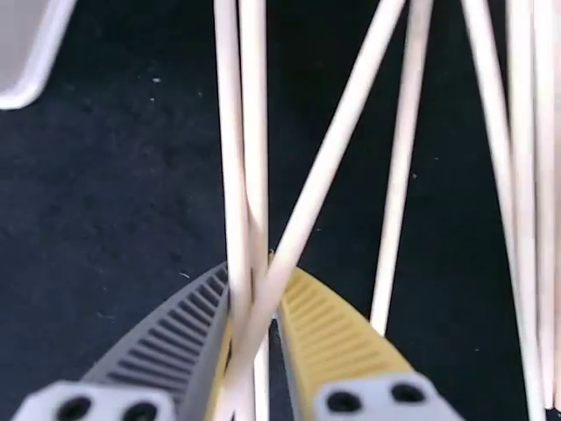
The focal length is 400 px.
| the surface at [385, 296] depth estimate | 15.0 cm |
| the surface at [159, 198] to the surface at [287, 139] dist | 5.4 cm |
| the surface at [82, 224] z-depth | 15.8 cm |
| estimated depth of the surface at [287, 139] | 13.9 cm |
